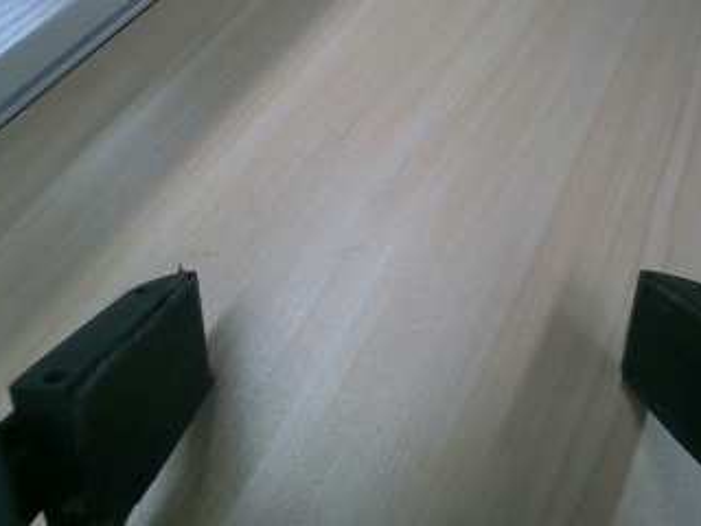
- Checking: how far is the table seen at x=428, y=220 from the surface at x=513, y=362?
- 5.2 cm.
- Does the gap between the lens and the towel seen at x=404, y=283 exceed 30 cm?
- No towel in this image.
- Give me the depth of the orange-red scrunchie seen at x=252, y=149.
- Can't see any orange-red scrunchie.
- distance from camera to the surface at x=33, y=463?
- 6.2 cm.
